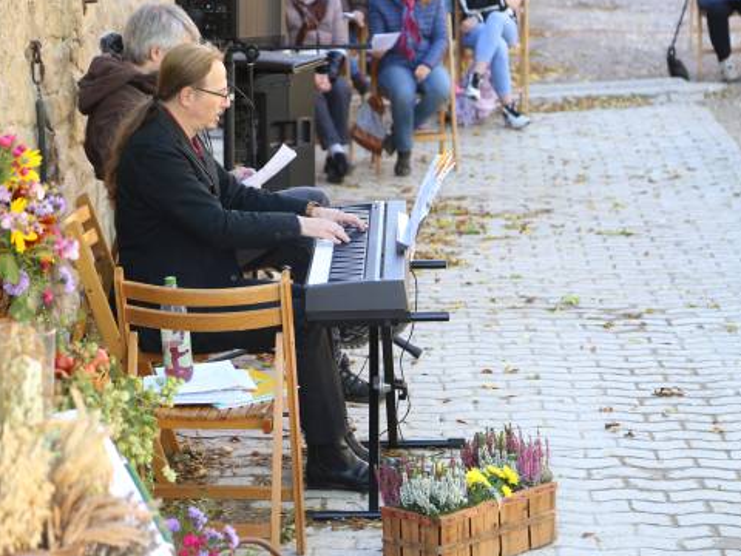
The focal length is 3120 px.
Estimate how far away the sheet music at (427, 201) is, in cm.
926.1
